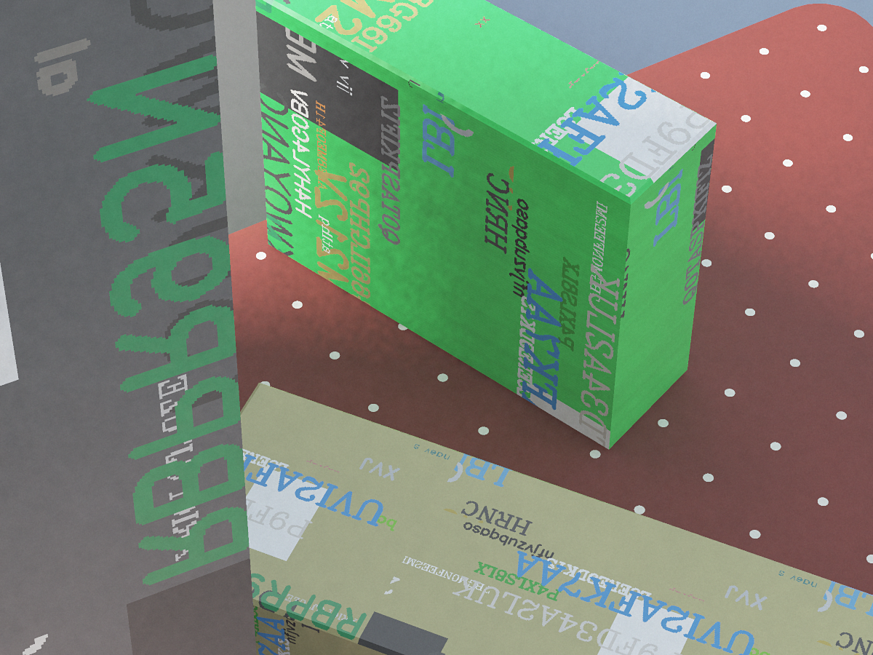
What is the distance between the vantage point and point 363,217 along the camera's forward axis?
578 millimetres

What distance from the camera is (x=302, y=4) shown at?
1.811 ft

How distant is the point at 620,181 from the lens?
1.703 ft

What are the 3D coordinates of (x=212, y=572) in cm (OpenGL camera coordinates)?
(-3.0, -3.3, -36.7)

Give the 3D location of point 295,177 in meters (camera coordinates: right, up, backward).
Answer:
(-0.030, 0.032, -0.585)

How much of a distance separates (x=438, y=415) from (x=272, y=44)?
85 millimetres

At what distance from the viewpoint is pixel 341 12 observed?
55.1cm

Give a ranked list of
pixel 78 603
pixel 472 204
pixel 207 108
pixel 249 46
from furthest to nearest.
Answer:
pixel 249 46, pixel 472 204, pixel 78 603, pixel 207 108

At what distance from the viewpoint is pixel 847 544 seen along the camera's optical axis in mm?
555

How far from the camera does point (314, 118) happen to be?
1.861 ft

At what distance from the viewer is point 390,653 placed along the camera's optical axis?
1.619 ft

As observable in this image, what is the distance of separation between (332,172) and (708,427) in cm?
9.6

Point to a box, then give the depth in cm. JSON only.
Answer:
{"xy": [489, 194], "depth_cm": 54.3}

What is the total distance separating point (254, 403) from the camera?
0.532 m

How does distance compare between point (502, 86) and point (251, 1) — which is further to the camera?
point (251, 1)

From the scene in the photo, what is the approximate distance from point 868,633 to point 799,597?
14 mm

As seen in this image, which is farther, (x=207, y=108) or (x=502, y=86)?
(x=502, y=86)

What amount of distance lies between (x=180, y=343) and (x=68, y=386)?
0.048 feet
